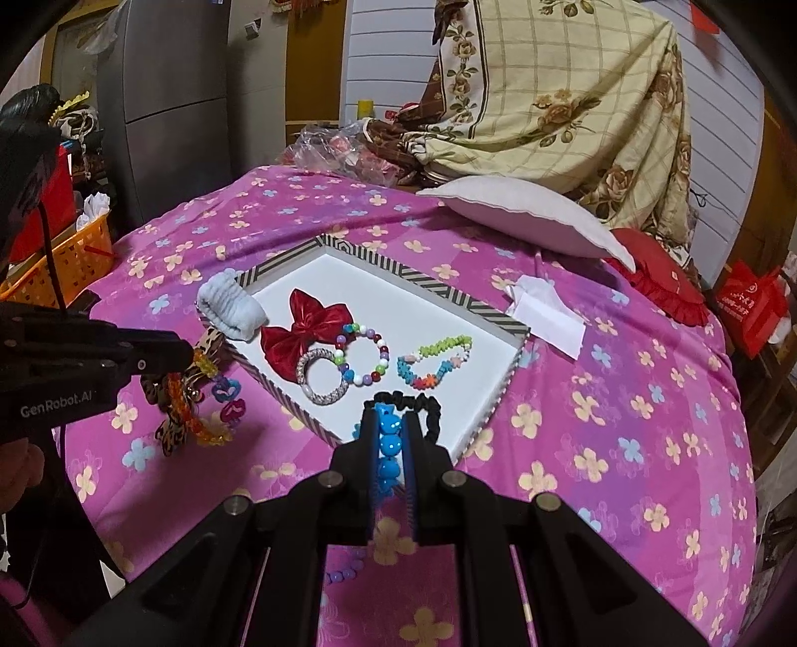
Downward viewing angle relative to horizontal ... 42 deg
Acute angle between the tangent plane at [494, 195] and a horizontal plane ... 19 deg
